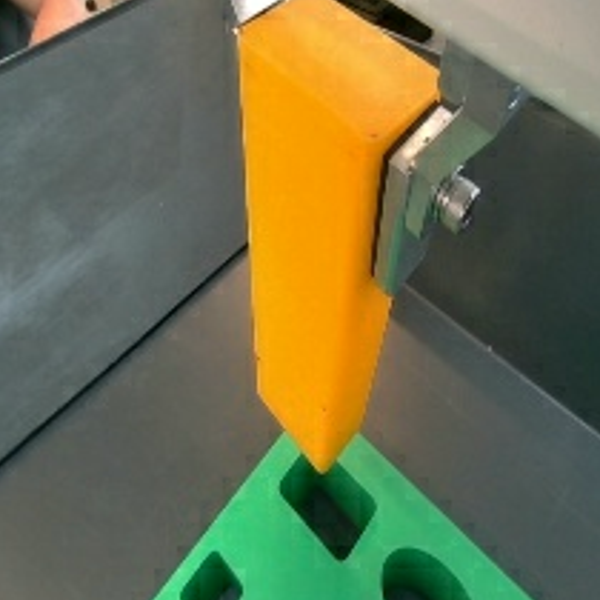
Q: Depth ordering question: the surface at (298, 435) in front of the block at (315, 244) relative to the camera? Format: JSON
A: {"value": false}
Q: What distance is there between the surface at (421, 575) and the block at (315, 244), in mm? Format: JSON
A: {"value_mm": 198}
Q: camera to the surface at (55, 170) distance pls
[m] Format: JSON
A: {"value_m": 0.388}
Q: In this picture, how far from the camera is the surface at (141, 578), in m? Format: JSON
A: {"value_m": 0.299}
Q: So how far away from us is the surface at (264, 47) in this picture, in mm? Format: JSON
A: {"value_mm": 118}
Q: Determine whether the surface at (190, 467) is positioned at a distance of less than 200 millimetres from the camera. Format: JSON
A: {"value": false}
